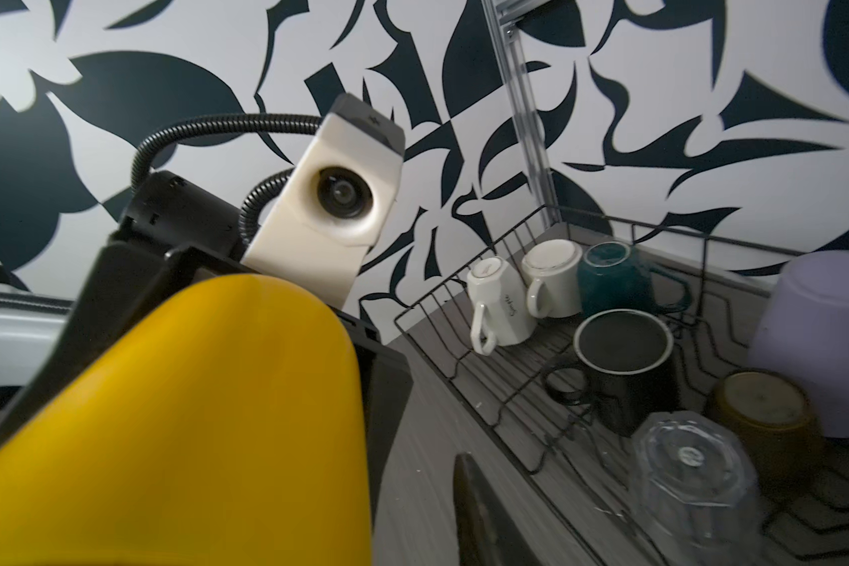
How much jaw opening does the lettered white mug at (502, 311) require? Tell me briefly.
Just about 3.1 in.
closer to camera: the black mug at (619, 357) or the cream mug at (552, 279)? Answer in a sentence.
That would be the black mug.
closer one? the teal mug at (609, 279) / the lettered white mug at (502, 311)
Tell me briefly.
The teal mug, by the look of it.
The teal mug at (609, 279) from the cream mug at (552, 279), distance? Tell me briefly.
3.7 in
